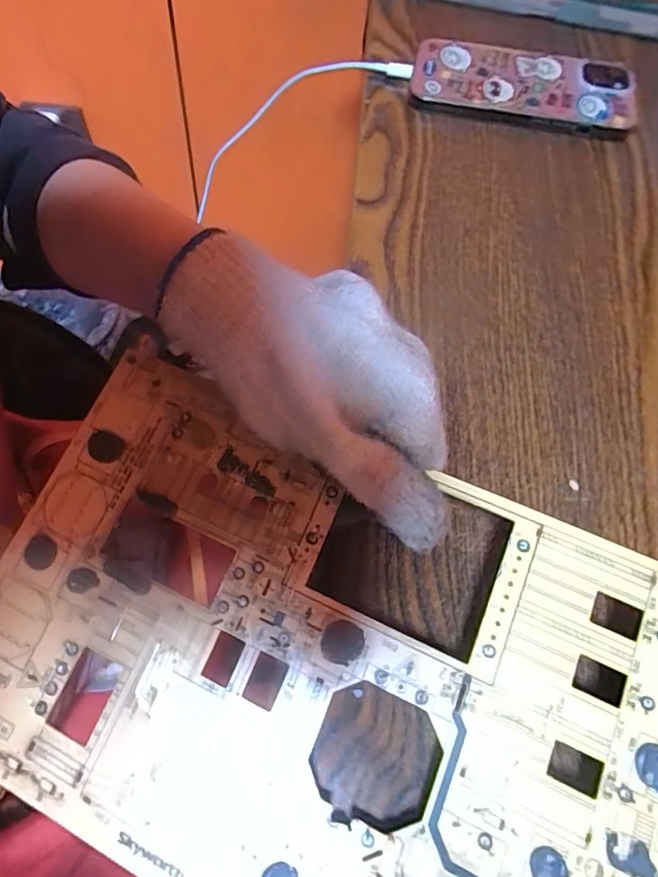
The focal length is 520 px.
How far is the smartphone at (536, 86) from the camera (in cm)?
34.8
